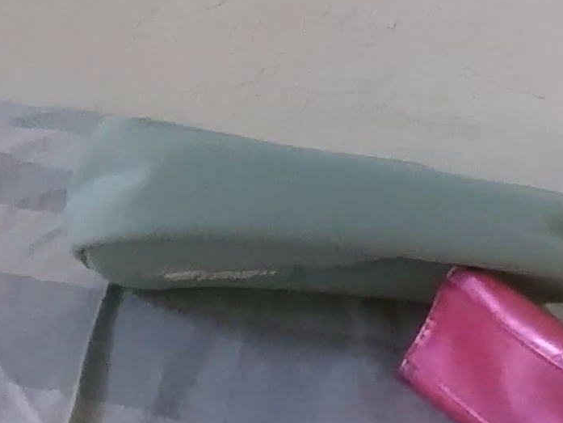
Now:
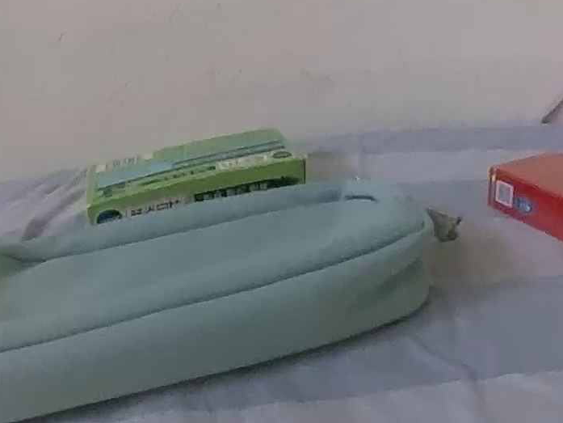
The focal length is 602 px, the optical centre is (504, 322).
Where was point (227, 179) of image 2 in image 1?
hidden
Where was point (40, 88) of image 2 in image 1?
[186, 36]
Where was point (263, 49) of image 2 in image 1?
[424, 81]
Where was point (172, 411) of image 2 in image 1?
out of view
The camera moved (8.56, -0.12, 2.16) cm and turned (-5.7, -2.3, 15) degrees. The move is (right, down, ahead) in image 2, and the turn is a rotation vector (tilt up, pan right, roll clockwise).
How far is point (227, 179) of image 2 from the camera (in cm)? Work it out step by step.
Match in image 1: hidden, so can't triangulate
Depth by eye ~ 28.4 cm
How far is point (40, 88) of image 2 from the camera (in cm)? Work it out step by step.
Match in image 1: (186, 36)
Lens distortion: too large to triangulate
Depth by eye ~ 33.8 cm
